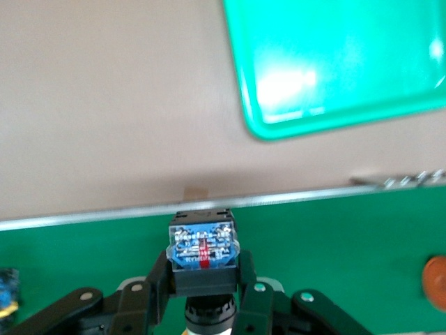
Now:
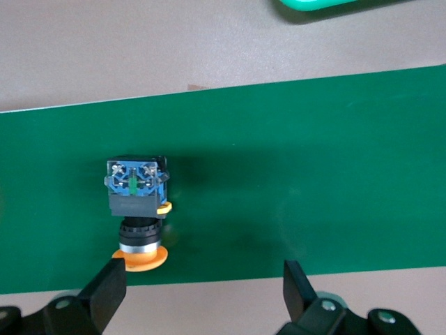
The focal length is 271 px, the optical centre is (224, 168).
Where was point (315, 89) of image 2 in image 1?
[274, 208]
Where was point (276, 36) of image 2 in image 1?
[251, 152]
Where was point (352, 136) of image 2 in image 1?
[301, 239]
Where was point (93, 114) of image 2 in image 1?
[116, 223]
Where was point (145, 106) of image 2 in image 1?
[154, 218]
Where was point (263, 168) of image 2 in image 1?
hidden
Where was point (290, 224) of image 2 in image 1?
hidden
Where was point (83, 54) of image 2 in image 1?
[105, 162]
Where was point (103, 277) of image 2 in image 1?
on the gripper
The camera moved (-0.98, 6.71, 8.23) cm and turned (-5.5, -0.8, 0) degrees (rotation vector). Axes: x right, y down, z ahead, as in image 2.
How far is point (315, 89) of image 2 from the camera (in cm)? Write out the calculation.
Match in image 1: (274, 208)
Lens distortion: small
With the camera's turn undone = (274, 208) rotated by (5.5, 0.8, 0) degrees = (277, 182)
Shift in y = 182 - 89 = 93 px
Pixels from centre = 182 - 168 = 14 px
Depth = (focal length * move down - pixels from centre * move ahead) / shift = (271 * 6.71 - 14 * 8.23) / 93 = (1818.41 - 115.22) / 93 = 1703.19 / 93 = 18.3 cm
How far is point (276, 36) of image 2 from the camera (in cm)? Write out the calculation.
Match in image 1: (251, 152)
Lens distortion: small
With the camera's turn undone = (251, 152) rotated by (5.5, 0.8, 0) degrees = (255, 126)
Shift in y = 126 - 36 = 90 px
Pixels from centre = 126 - 168 = -42 px
Depth = (focal length * move down - pixels from centre * move ahead) / shift = (271 * 6.71 - (-42) * 8.23) / 90 = (1818.41 - (-345.66)) / 90 = 2164.07 / 90 = 24.0 cm
